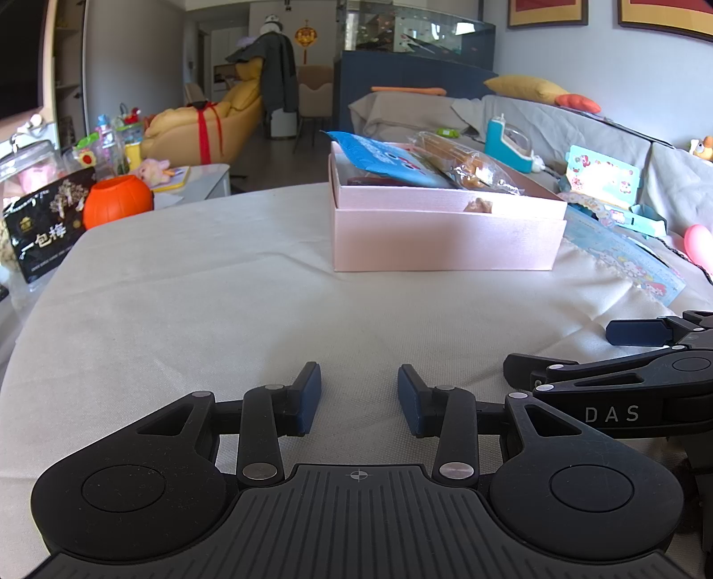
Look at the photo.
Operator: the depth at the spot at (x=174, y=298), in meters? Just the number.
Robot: 0.218
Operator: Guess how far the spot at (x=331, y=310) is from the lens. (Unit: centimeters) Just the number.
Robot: 21.5
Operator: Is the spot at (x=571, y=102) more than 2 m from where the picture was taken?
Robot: no
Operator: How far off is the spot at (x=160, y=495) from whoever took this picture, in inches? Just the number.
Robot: 1.8
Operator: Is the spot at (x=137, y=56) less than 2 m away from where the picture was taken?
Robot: no
